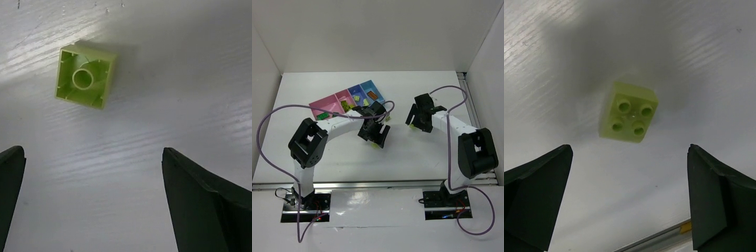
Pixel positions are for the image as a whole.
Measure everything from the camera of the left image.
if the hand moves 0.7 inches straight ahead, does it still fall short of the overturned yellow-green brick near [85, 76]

Yes.

